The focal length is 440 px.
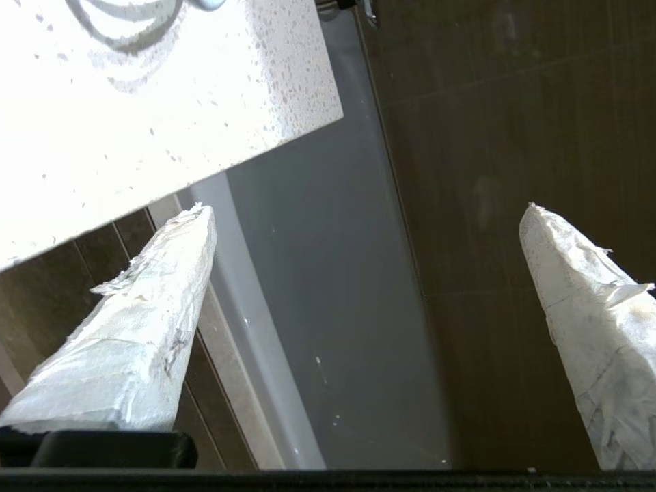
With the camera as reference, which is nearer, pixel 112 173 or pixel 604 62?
pixel 112 173

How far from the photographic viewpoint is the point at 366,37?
1.166 metres

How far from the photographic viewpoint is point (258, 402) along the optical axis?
2.038 feet

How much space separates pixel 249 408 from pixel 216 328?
128mm

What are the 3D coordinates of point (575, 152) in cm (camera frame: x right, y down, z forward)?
(60.2, -22.7, 106.4)

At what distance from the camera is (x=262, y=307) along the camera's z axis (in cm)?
62.8

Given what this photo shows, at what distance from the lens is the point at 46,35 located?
0.150m

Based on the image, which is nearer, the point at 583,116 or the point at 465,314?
the point at 583,116

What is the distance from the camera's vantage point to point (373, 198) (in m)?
1.123

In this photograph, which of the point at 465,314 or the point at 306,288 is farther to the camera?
the point at 465,314

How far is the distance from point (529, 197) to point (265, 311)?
0.798m

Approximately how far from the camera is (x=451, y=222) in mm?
1261

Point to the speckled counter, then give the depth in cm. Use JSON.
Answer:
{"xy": [66, 123], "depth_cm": 15.3}

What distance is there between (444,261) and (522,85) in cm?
51.8

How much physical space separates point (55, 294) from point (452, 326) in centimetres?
109.1

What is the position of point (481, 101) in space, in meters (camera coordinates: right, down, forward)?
(0.388, -0.365, 1.111)

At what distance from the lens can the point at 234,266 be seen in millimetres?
583

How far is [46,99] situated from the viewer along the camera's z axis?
14.8 cm
